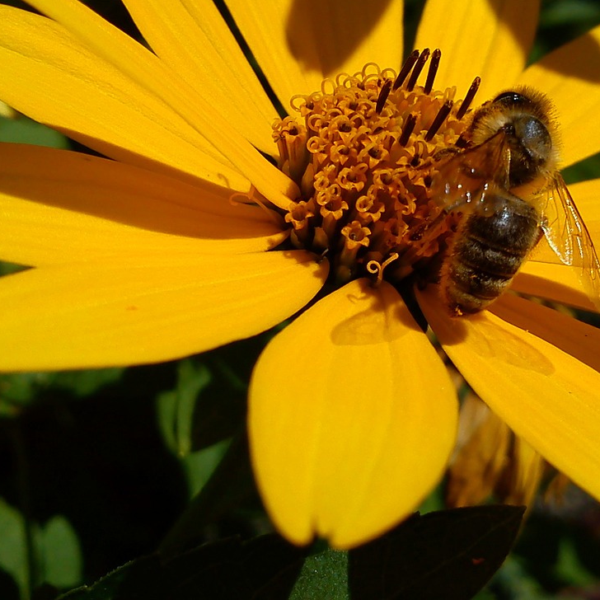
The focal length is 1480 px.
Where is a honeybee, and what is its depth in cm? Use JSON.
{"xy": [508, 203], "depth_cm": 8.3}
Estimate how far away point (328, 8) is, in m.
0.095
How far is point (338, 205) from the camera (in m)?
0.086
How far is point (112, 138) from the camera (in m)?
0.076
